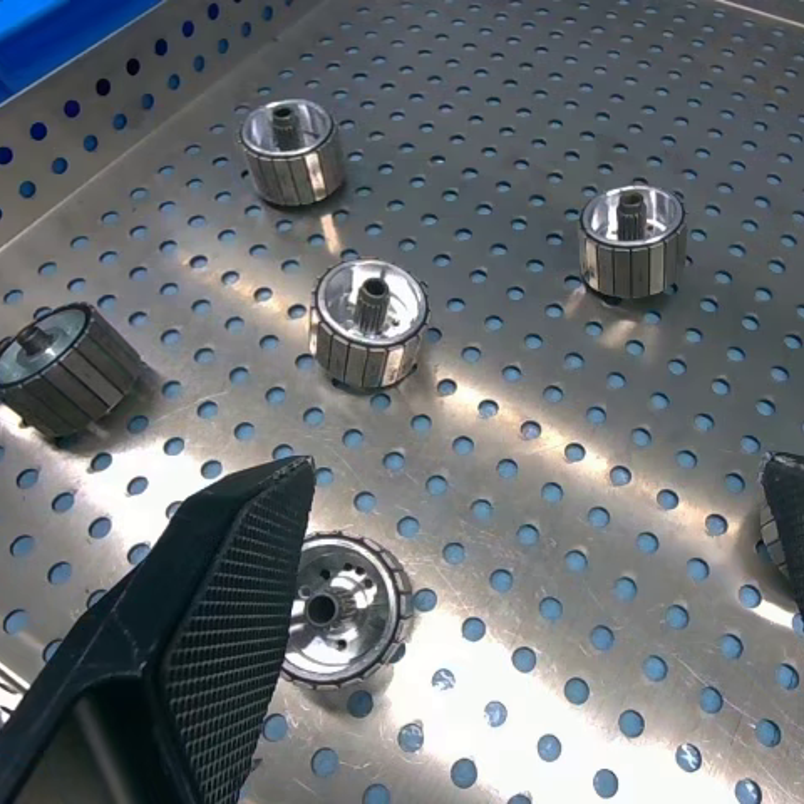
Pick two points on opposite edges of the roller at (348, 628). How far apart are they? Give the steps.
True size ≈ 3.5 cm
Edges: (340, 684), (362, 540)
Apparent size = sqrt((362 - 340)^2 + (684 - 540)^2) = 146 px
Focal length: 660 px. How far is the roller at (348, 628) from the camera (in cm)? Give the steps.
Distance = focal length * true size / apparent size = 660 * 3.5 / 146 = 15.8 cm
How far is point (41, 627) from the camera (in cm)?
18.1
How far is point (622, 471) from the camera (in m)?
0.211
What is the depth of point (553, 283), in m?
0.250
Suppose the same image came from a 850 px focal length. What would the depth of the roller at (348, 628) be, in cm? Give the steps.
Distance = focal length * true size / apparent size = 850 * 3.5 / 146 = 20.4 cm
